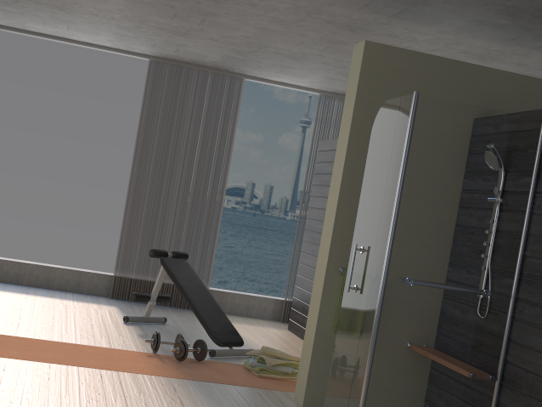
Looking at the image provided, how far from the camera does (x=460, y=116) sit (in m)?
4.41

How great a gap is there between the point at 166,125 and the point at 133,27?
163cm

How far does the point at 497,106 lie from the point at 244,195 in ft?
111

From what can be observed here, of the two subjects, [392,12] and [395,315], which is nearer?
[395,315]

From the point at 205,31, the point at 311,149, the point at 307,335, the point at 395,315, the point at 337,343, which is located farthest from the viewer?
the point at 311,149

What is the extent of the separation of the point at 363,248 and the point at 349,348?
61 centimetres

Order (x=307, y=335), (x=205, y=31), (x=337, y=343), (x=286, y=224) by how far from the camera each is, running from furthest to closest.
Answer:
(x=286, y=224), (x=205, y=31), (x=307, y=335), (x=337, y=343)

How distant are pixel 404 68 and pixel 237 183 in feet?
112

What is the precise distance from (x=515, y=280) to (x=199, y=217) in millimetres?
4658

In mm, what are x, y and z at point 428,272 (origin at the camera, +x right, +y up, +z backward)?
(898, -395, -4392)

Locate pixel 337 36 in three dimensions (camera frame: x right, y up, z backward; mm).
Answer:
(538, 1355, -6227)

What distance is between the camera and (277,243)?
126ft

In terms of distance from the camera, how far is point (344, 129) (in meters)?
5.24

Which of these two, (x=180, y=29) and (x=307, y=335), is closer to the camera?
(x=307, y=335)

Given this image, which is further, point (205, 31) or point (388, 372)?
point (205, 31)

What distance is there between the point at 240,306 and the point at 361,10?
14.5 feet

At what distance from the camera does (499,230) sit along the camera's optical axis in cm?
450

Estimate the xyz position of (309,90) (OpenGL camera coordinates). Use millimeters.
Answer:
(444, 1315, -8869)

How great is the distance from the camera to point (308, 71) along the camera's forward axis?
7.88 m

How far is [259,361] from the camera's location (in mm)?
5813

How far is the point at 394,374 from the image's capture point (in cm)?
436

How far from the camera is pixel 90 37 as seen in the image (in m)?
7.85

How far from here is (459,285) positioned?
4447mm
